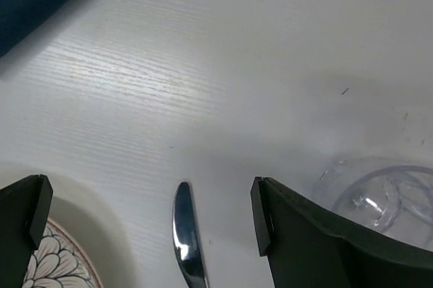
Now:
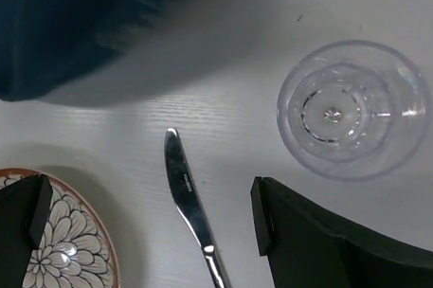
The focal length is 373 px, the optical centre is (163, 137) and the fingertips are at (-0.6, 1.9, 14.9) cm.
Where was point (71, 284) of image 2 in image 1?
out of view
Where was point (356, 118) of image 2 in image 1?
[383, 209]
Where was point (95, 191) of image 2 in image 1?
[86, 228]
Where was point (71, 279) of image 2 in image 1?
out of view
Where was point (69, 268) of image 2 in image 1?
out of view
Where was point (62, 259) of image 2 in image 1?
out of view
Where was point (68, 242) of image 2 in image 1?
[53, 279]
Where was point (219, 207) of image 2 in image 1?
[223, 266]
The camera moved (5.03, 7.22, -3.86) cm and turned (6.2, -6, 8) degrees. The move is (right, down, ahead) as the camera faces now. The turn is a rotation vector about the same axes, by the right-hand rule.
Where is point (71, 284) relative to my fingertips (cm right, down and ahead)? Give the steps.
Match in image 1: out of view, so can't triangulate
Depth by eye ≈ 36.8 cm
Right of the camera ≈ -9.2 cm
Down from the camera ≈ 14.6 cm
From the fingertips = (right, down, depth) - fingertips = (-9.2, 14.6, 36.8) - (-0.6, 1.9, 14.9) = (-8.6, 12.7, 21.9) cm
Would closing now pinch that exact spot? no
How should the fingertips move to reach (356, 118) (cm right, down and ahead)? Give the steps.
Match in image 1: (383, 209)
Lens distortion: small
Corrected for the turn = (383, 209) rotated by (-6.2, 6, -8) degrees = (457, 221)
Parallax in y = 221 - 118 = 103 px
Pixels from centre = 221 - 137 = 84 px
Depth = (focal length · move down - pixels from centre · move ahead) / parallax = (373 · 7.22 - 84 · (-3.86)) / 103 = (2693.06 - (-324.24)) / 103 = 3017.3 / 103 = 29.3 cm
Right of the camera = (x - centre x) · depth / focal length = (356 - 163) · 29.3 / 373 = 15.2 cm
Down from the camera = (y - centre y) · depth / focal length = (118 - 137) · 29.3 / 373 = -1.5 cm
From the fingertips = (right, down, depth) - fingertips = (15.2, -1.5, 29.3) - (-0.6, 1.9, 14.9) = (15.8, -3.4, 14.4) cm
Would closing now pinch that exact spot? no
